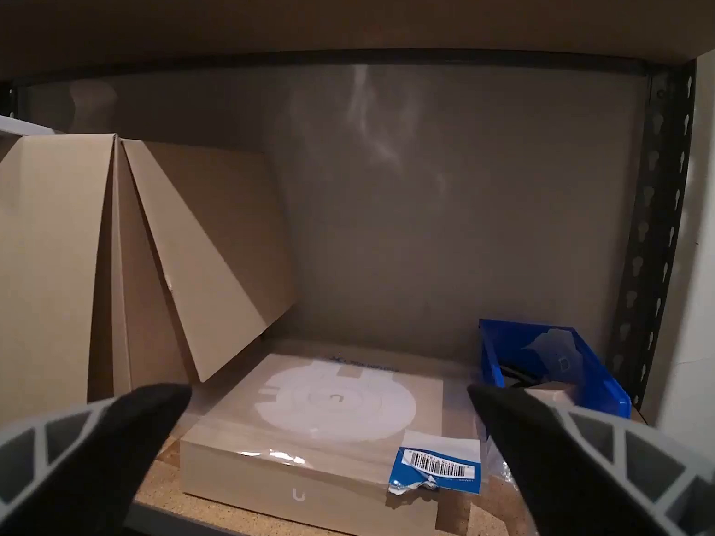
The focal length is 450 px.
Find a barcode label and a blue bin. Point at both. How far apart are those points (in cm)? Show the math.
Barcode label: at (430, 464), depth ≈ 27.7 cm
Blue bin: at (537, 350), depth ≈ 46.5 cm
Offset across the image ≈ 16.1 cm
Depth offset = 46.5 - 27.7 = 18.8 cm
Straight-line distance = √(offset across the image² + depth offset²) = √(16.1² + 18.8²) = 24.8 cm
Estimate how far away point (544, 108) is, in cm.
46.3
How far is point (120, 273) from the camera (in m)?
0.305
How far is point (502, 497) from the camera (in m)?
0.293
